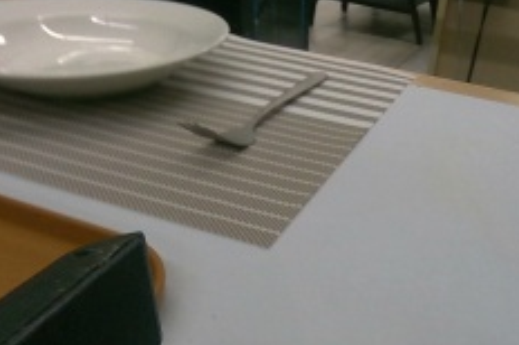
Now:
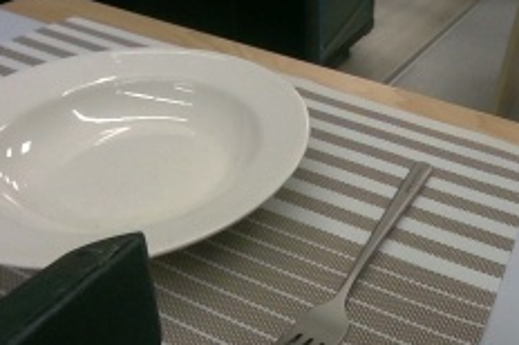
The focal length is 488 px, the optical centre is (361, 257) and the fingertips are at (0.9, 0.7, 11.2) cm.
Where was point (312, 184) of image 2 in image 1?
[228, 80]
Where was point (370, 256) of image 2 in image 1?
[272, 110]
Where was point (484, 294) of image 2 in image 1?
[359, 129]
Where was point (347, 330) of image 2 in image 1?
[253, 140]
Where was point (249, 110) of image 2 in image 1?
[181, 29]
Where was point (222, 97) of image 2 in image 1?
[163, 27]
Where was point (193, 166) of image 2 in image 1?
[135, 64]
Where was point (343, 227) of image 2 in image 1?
[251, 99]
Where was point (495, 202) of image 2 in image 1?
[374, 92]
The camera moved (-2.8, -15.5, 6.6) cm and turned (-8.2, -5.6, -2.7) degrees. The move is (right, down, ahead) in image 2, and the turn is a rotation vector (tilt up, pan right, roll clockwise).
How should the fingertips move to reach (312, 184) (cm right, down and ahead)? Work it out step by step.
Match in image 1: (228, 80)
Lens distortion: small
With the camera's turn undone = (228, 80) rotated by (8.2, 5.6, 2.7) degrees = (282, -4)
Disparity in y = -4 - 184 = -188 px
Pixels from centre = -4 - 257 = -261 px
Depth = (focal length × move down - pixels from centre × move ahead) / disparity = (488 × (-15.5) - (-261) × 6.6) / (-188) = (-7564 - (-1722.6)) / (-188) = -5841.4 / (-188) = 31.1 cm
Right of the camera = (x - centre x) × depth / focal length = (312 - 361) × 31.1 / 488 = -3.1 cm
Down from the camera = (y - centre y) × depth / focal length = (184 - 257) × 31.1 / 488 = -4.7 cm
From the fingertips = (right, down, depth) - fingertips = (-3.1, -4.7, 31.1) - (0.9, 0.7, 11.2) = (-4.0, -5.4, 19.9) cm
Between the fingers? no
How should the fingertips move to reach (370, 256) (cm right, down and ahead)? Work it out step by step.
Match in image 1: (272, 110)
Lens distortion: small
With the camera's turn undone = (272, 110) rotated by (8.2, 5.6, 2.7) degrees = (326, 29)
Disparity in y = 29 - 256 = -227 px
Pixels from centre = 29 - 257 = -228 px
Depth = (focal length × move down - pixels from centre × move ahead) / disparity = (488 × (-15.5) - (-228) × 6.6) / (-227) = (-7564 - (-1504.8)) / (-227) = -6059.2 / (-227) = 26.7 cm
Right of the camera = (x - centre x) × depth / focal length = (370 - 361) × 26.7 / 488 = 0.5 cm
Down from the camera = (y - centre y) × depth / focal length = (256 - 257) × 26.7 / 488 = -0.1 cm
From the fingertips = (right, down, depth) - fingertips = (0.5, -0.1, 26.7) - (0.9, 0.7, 11.2) = (-0.4, -0.8, 15.5) cm
Between the fingers? no
